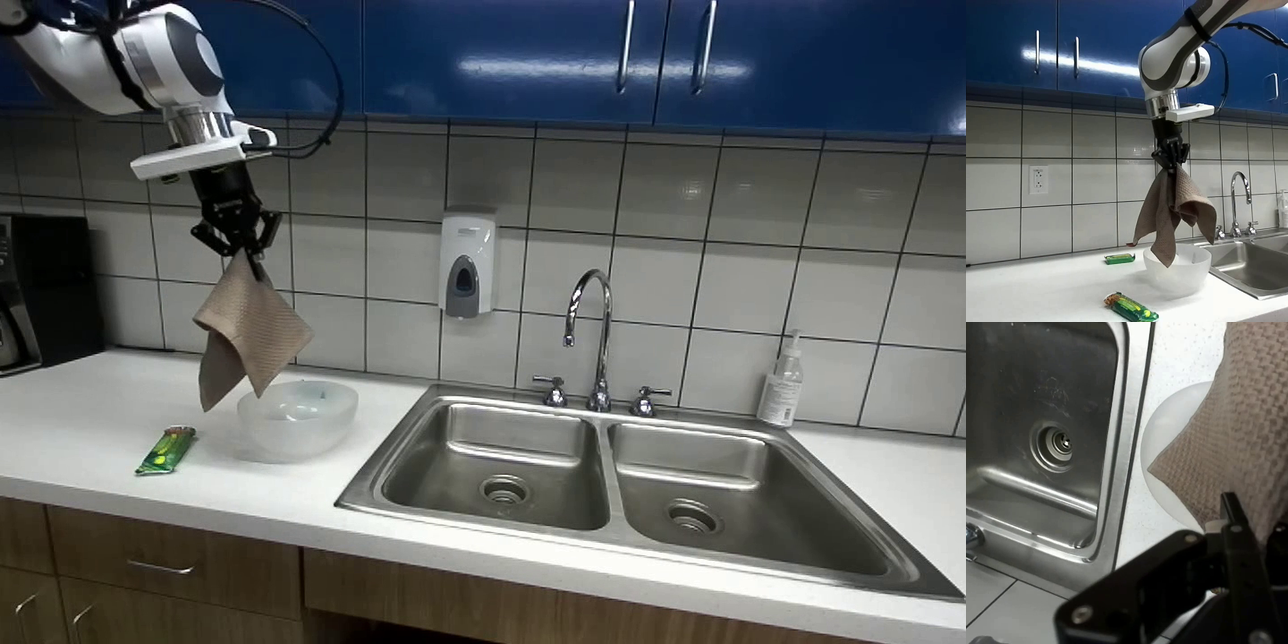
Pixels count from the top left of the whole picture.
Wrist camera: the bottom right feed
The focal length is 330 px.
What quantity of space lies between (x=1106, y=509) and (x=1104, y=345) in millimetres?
272

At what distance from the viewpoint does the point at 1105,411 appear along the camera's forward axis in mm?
617

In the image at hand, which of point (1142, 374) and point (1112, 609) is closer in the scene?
point (1112, 609)

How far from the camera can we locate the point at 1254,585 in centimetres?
8.5

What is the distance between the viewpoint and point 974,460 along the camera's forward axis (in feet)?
2.635

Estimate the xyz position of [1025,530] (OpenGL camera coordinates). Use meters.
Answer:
(-0.198, -0.093, -0.688)

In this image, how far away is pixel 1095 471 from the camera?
69.1 centimetres

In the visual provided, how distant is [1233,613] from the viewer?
0.075m

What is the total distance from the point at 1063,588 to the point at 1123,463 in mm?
322

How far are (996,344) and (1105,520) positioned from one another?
398 mm

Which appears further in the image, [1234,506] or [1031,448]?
[1031,448]

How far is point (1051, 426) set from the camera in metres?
0.700

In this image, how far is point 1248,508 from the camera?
0.433 ft

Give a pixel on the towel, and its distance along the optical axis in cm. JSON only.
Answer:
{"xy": [1280, 411], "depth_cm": 12.4}

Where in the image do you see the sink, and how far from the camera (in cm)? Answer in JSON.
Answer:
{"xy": [1134, 380], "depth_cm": 48.2}

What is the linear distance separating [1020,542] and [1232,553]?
644 mm

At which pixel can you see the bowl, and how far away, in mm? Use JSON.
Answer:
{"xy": [1163, 430], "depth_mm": 420}

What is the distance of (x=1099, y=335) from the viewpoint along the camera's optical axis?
539 millimetres

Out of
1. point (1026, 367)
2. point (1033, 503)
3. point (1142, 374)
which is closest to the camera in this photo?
point (1142, 374)

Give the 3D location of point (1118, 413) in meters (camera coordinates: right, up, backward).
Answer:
(-0.011, 0.106, -0.514)
